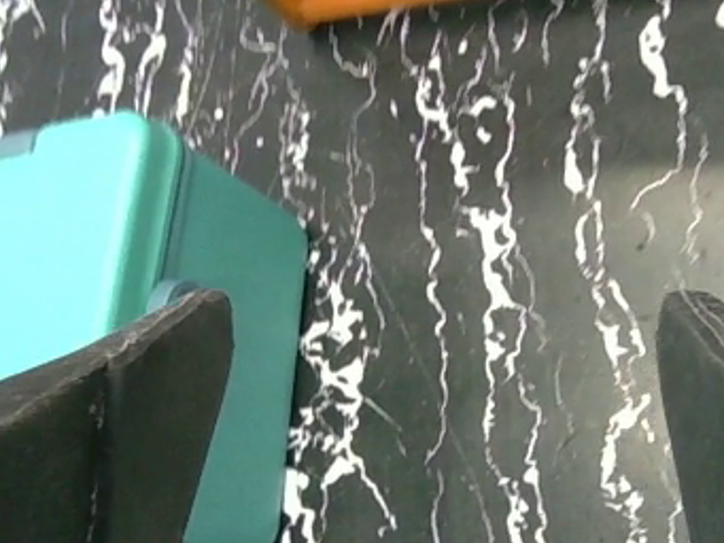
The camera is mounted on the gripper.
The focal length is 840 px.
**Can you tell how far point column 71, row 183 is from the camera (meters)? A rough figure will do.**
0.42 meters

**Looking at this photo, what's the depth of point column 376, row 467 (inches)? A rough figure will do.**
18 inches

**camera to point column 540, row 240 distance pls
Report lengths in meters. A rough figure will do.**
0.46 meters

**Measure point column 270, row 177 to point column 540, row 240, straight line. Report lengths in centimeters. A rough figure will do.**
20 centimeters

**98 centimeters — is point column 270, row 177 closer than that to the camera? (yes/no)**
yes

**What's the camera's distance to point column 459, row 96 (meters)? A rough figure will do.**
0.51 meters

